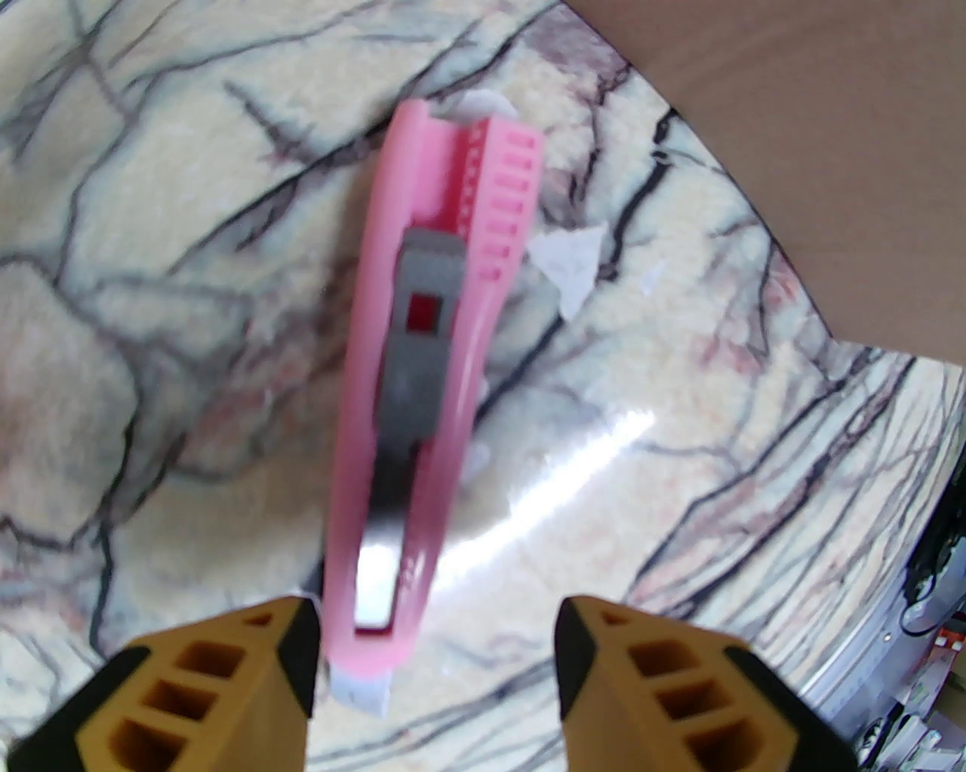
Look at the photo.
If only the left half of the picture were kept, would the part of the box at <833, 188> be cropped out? Yes.
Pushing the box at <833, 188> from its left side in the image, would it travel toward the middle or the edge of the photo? The edge.
